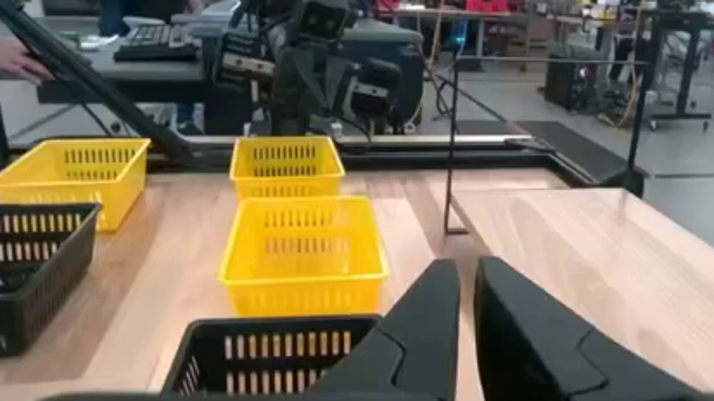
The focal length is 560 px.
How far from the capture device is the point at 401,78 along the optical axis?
617 mm

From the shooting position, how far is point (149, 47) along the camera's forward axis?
4.337 feet

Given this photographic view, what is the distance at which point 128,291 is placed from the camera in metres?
0.490

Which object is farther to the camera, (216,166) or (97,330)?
(216,166)

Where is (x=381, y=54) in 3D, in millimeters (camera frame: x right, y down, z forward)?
(28, -161, 613)

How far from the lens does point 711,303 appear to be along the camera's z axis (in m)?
0.426

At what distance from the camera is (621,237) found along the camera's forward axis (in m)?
0.538

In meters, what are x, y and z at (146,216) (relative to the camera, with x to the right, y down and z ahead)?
(-0.227, 0.018, 0.635)

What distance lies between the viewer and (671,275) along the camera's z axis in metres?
0.466

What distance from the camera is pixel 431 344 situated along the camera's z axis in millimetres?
68

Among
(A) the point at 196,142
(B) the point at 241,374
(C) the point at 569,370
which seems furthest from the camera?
(A) the point at 196,142

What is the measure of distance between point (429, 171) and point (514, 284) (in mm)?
720

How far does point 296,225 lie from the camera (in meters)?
0.539

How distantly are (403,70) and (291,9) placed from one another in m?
0.137

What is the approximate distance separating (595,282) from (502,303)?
420mm

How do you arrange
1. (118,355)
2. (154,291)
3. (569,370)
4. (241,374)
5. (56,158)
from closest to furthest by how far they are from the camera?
1. (569,370)
2. (241,374)
3. (118,355)
4. (154,291)
5. (56,158)

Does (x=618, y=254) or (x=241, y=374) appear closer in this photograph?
(x=241, y=374)

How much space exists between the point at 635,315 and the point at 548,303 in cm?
38.7

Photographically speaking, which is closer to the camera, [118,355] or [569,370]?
[569,370]

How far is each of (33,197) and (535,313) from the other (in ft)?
2.058

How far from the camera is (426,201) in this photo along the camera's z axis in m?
0.678

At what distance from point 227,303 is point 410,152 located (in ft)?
1.511

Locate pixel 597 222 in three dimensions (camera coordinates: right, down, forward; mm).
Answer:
(256, 23, 573)
